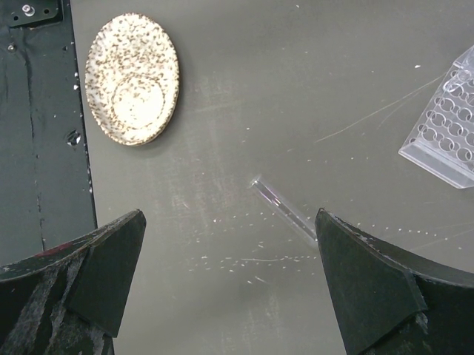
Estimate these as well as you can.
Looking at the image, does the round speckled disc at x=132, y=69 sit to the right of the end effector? No
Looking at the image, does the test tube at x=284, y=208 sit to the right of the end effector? Yes
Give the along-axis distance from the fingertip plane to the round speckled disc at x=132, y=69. 25 centimeters
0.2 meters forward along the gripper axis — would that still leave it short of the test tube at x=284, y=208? No
